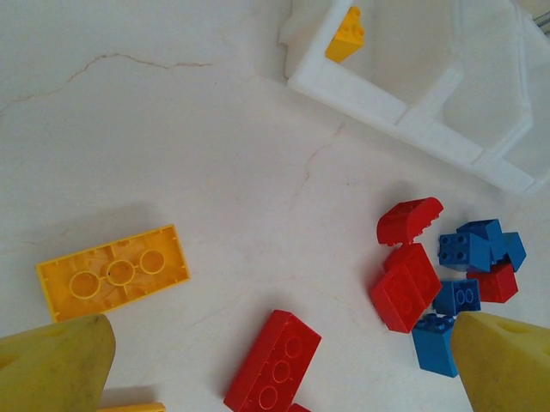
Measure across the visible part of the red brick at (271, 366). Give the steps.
Actual span ≈ 3.8 cm
Edges: (247, 353), (300, 383)
Span in pixels = √((300 - 247)² + (383 - 353)²) = 61 px
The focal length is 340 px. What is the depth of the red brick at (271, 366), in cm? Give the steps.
Distance = focal length · actual span / span in pixels = 340 · 3.8 / 61 = 21.2 cm
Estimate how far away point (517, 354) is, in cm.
6.9
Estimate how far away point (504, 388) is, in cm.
7.3
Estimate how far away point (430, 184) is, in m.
0.356
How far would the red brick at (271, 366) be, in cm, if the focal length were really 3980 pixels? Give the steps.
Distance = focal length · actual span / span in pixels = 3980 · 3.8 / 61 = 247.9 cm
